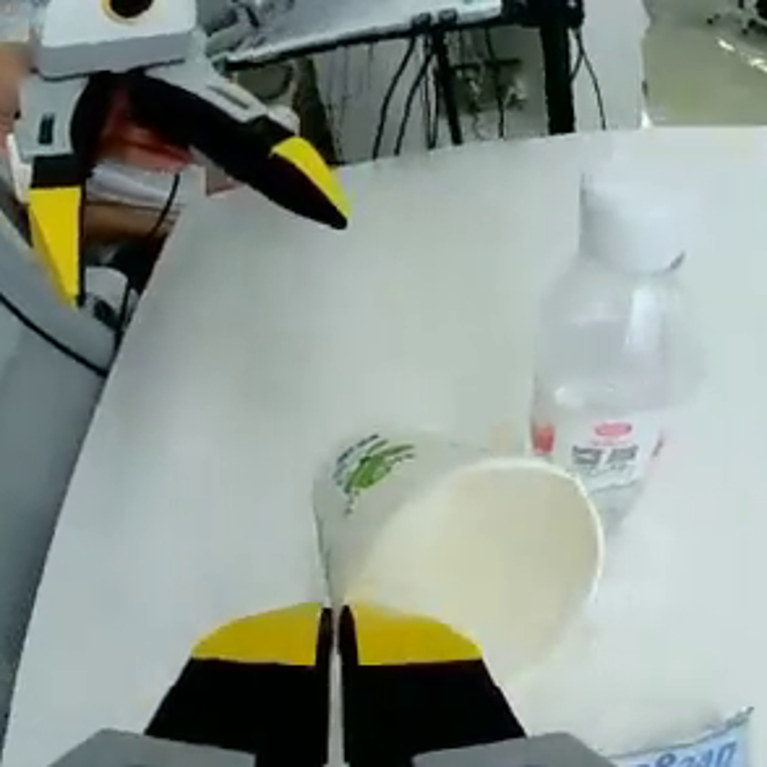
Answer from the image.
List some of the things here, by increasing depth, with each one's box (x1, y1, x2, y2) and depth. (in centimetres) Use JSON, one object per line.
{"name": "white paper cup", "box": [313, 430, 603, 681], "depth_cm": 11.4}
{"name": "clear plastic bottle", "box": [530, 172, 702, 532], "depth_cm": 14.6}

